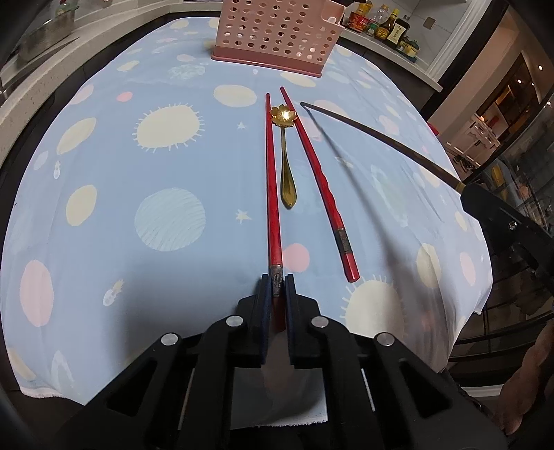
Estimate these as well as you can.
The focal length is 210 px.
Depth reading at the red chopstick seen at 271,194? Report lengths in centimetres. No need to be exact. Just the number. 15
Depth to the gold flower-bowl spoon seen at 286,163, please. Report lengths in centimetres. No need to be exact. Just the number. 17
Checking: how far is the gold flower-bowl spoon seen at 286,163 from the spot at pixel 305,99? Report lengths in centimetres. No need to be exact. Just the number. 13
